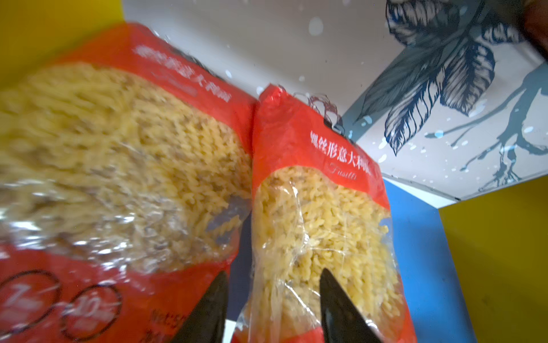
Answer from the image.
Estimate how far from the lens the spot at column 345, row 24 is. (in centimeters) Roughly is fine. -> Around 30 cm
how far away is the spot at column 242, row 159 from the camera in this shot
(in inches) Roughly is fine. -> Around 6 in
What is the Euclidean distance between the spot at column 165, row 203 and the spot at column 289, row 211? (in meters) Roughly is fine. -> Around 0.08 m
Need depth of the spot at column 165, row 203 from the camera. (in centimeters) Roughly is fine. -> Around 12 cm
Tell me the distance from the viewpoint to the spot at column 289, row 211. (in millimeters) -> Around 128 mm
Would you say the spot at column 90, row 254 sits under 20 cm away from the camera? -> Yes
